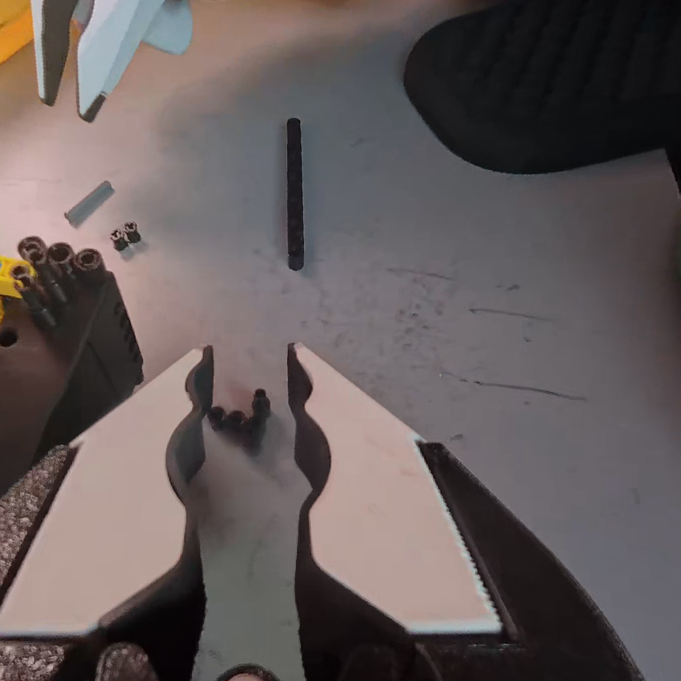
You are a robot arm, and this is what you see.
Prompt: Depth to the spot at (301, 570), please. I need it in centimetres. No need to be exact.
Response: 8 centimetres

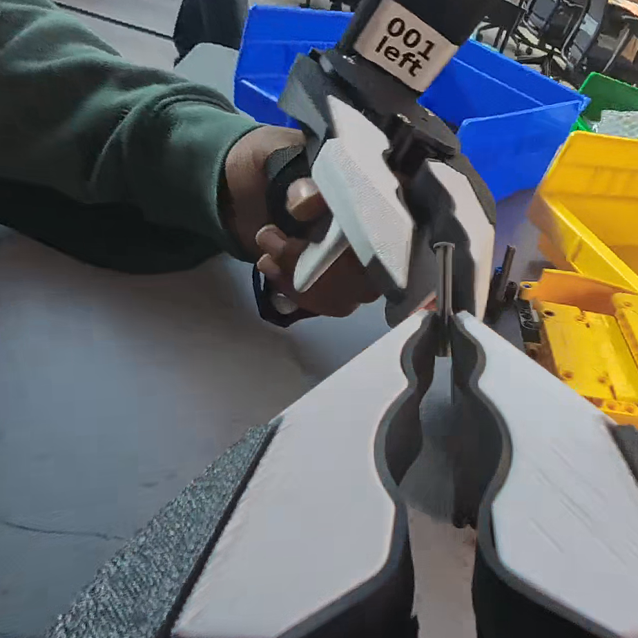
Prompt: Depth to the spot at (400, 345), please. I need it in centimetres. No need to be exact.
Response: 12 centimetres

